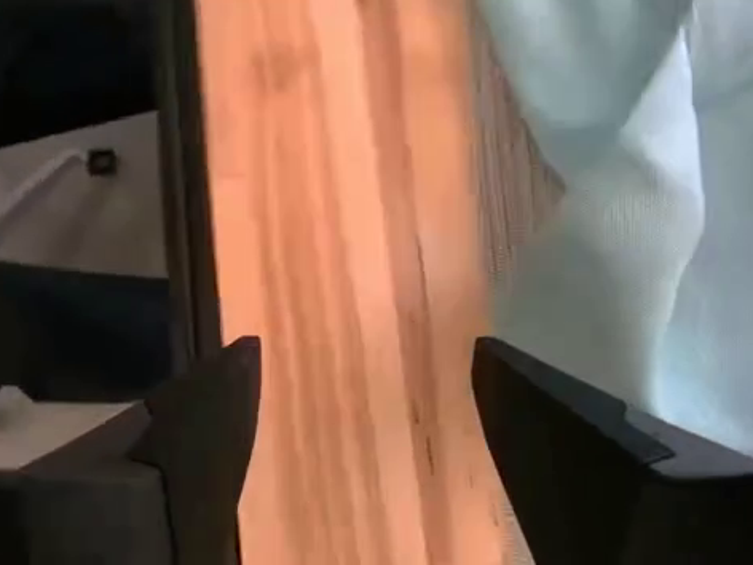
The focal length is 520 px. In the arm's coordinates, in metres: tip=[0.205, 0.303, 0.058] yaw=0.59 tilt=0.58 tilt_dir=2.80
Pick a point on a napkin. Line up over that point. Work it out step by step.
Napkin: pixel (654, 230)
Where the gripper would land: (437, 355)
Gap right in the image ≈ 0.060 m
Gap up in the image ≈ 0.033 m
Image right, in the arm's axes = (cos(yaw), sin(yaw)) = (cos(0.59), sin(0.59)) = (0.831, 0.556)
Image up, in the arm's axes = (-sin(yaw), cos(yaw)) = (-0.556, 0.831)
Move = gap right × image right + gap up × image up = 0.060 × (0.831, 0.556) + 0.033 × (-0.556, 0.831) = (0.032, 0.061) m
Target = tip + move = (0.205, 0.303) + (0.032, 0.061) = (0.237, 0.364) m
Distance to move = √(0.032² + 0.061²) = 0.069 m
Already lined up (within 0.02 m)? 0.069 ≥ 0.02, so no
